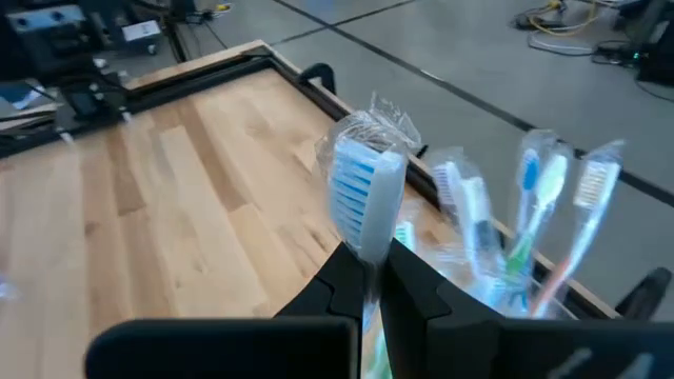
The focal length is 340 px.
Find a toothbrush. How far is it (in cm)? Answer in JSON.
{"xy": [551, 180], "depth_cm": 21.8}
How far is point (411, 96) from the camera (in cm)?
221.0
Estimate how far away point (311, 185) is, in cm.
47.8
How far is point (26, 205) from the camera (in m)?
0.503
